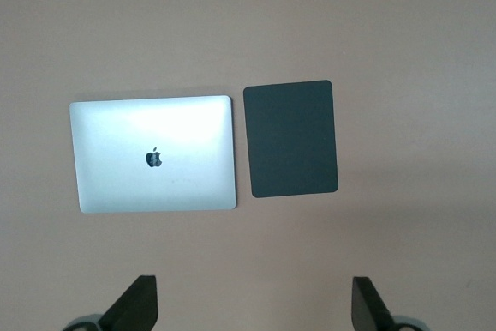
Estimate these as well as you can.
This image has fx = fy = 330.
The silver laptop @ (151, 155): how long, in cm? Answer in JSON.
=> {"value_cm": 30.6}
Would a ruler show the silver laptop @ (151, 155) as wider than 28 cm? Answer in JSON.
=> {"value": false}
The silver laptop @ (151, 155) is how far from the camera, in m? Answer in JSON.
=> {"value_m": 0.624}
